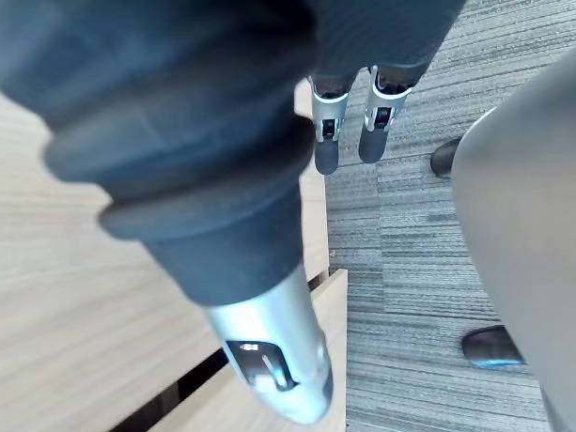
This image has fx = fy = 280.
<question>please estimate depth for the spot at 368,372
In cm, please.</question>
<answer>About 62.0 centimeters from the camera.</answer>
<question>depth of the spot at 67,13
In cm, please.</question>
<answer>Depth: 3.8 centimeters.</answer>
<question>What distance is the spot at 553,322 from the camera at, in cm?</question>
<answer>Its depth is about 12.6 centimeters.</answer>
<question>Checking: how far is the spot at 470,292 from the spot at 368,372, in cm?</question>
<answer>approx 27.4 centimeters</answer>
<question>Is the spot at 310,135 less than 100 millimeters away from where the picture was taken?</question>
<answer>yes</answer>
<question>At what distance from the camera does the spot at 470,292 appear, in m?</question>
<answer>The depth is 0.535 meters.</answer>
